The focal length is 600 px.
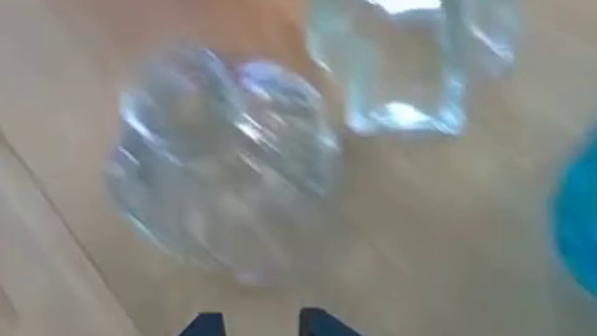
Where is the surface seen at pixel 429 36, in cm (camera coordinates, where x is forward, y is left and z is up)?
(22.5, -4.4, 4.5)

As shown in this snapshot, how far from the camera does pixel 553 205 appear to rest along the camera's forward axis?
197 millimetres

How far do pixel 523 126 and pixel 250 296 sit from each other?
0.341ft

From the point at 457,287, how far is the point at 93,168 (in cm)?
14.2

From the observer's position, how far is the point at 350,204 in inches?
8.21

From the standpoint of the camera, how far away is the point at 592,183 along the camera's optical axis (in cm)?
16.0

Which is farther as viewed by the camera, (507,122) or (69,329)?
(69,329)

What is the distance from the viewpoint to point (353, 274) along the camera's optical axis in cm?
19.9

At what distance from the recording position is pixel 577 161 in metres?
0.199

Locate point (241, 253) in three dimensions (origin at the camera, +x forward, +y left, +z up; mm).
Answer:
(207, 20, -30)

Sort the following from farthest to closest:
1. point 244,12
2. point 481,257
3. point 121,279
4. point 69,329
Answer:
point 69,329
point 244,12
point 121,279
point 481,257

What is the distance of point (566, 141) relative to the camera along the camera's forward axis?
0.203 m

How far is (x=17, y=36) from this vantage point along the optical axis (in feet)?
0.874

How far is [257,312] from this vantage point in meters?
0.200

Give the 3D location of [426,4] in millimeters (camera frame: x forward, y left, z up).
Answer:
(230, -44, 57)

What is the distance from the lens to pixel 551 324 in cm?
18.4

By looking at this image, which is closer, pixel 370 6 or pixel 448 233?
pixel 448 233

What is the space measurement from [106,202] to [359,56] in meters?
0.109

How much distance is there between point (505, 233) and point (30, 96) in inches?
7.70

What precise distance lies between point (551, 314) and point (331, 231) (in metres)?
0.070

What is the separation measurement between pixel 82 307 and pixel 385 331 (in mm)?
248

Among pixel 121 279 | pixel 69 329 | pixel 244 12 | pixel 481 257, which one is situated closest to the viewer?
pixel 481 257

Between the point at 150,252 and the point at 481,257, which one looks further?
the point at 150,252
